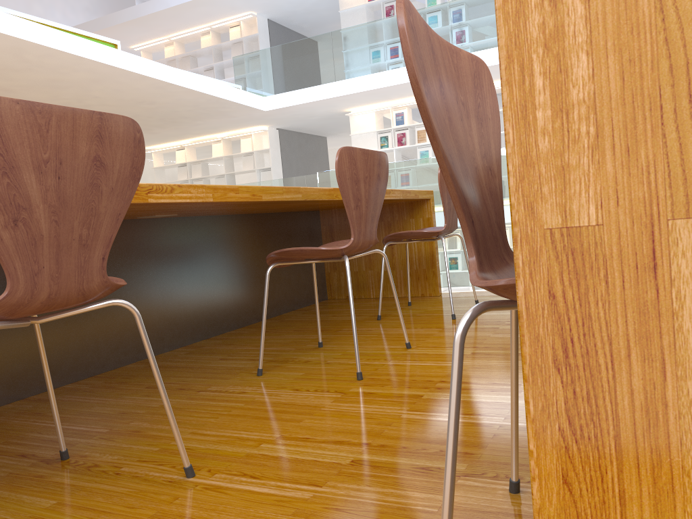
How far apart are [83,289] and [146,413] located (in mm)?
718

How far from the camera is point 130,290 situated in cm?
233

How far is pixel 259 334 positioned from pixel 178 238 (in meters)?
0.55

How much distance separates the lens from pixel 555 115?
0.26 m

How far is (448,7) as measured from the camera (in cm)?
812

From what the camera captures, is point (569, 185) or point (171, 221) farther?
point (171, 221)

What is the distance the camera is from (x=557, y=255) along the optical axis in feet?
0.87

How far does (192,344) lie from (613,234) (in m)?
2.52

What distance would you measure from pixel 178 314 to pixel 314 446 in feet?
4.77

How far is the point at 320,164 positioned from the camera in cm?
1254

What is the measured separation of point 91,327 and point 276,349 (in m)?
0.68

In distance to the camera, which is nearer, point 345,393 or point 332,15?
point 345,393

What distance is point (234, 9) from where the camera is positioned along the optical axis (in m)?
10.5

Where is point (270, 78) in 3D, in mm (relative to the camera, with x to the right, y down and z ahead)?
(-1190, -2866, 9465)

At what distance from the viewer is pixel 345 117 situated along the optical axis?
35.0 ft

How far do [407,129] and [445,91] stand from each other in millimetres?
9384

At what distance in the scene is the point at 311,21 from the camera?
11411 mm

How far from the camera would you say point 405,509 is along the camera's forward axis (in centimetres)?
96

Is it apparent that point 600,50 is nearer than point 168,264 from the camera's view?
Yes

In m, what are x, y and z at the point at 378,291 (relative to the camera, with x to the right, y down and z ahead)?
(0.20, 0.19, 3.58)

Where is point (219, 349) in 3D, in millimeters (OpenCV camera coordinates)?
(-515, 366, 2451)

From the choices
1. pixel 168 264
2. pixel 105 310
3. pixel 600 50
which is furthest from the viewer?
pixel 168 264

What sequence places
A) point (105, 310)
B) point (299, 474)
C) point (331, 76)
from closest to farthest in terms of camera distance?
point (299, 474)
point (105, 310)
point (331, 76)
